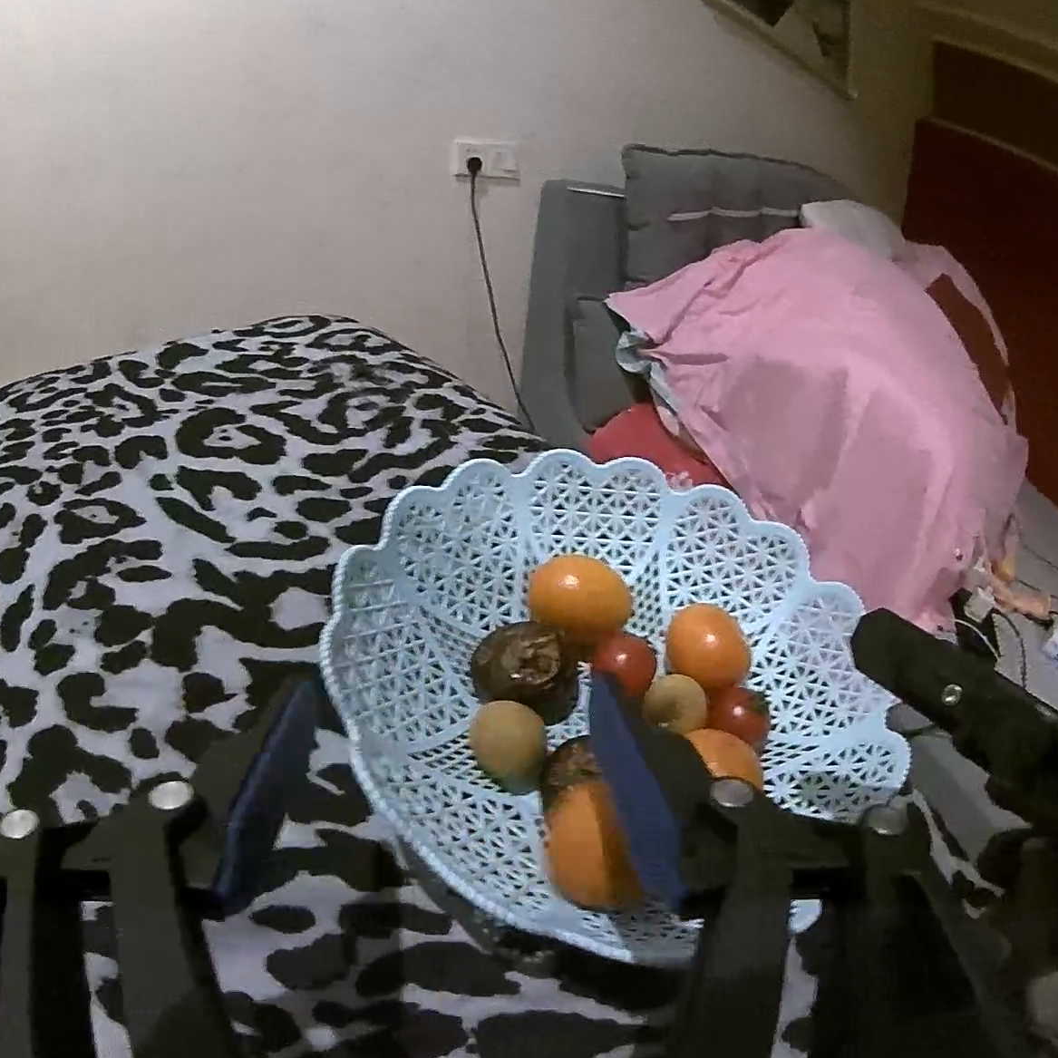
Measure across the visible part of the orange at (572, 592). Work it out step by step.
Physical size ≈ 4.4 cm
Endpoints: (533, 571), (626, 621)
Apparent size = √((626 − 533)² + (621 − 571)²) = 106 px
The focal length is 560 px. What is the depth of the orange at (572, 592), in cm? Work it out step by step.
Depth = focal length × physical size / apparent size = 560 × 4.4 / 106 = 23.2 cm
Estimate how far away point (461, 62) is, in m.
0.914
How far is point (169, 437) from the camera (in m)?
0.335
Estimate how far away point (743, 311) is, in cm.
103.9
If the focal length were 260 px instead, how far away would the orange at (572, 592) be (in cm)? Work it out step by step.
Depth = focal length × physical size / apparent size = 260 × 4.4 / 106 = 10.8 cm
